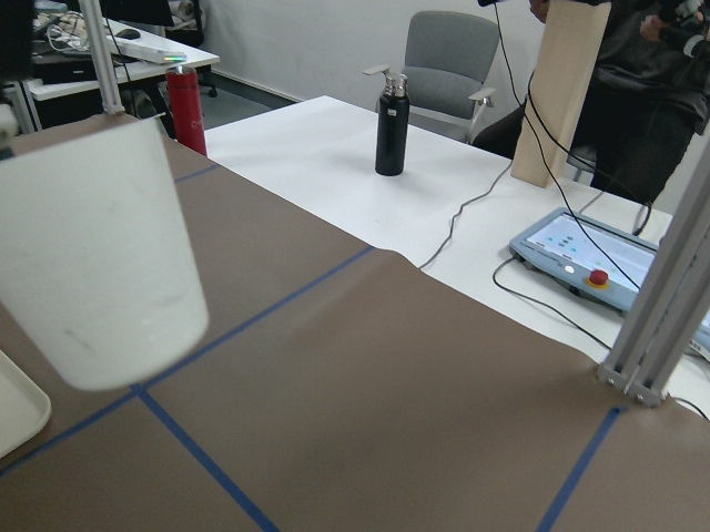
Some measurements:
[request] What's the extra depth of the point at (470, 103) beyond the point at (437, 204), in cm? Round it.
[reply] 118 centimetres
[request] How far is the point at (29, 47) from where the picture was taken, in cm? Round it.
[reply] 20 centimetres
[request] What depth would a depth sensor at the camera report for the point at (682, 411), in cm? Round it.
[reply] 57 centimetres
